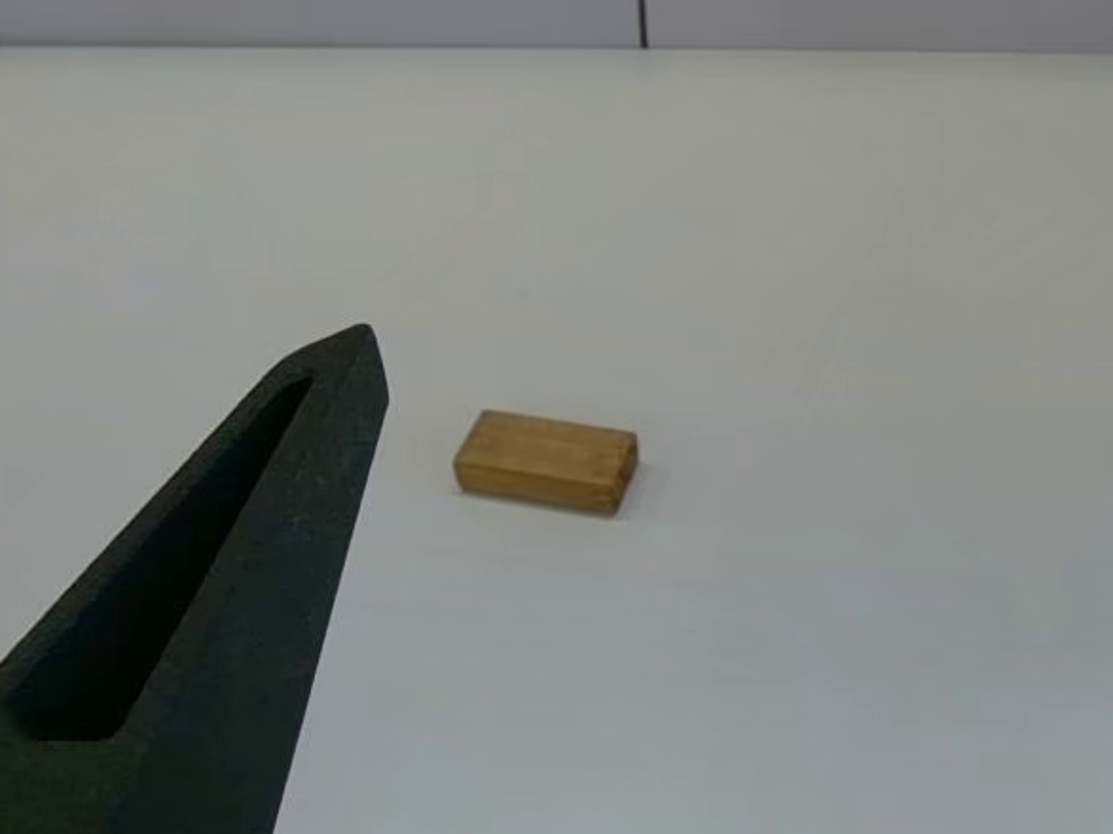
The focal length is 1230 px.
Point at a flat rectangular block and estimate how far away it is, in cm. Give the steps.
Pixel: (545, 459)
Edges: (459, 448), (631, 476)
Span in pixels = sqrt((631 - 459)**2 + (476 - 448)**2) = 174 px
Physical span ~ 6.0 cm
Distance = focal length * physical span / span in pixels = 1230 * 6.0 / 174 = 42.4 cm
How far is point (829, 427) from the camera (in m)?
0.442
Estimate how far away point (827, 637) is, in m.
0.368
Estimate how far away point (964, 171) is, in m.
0.587
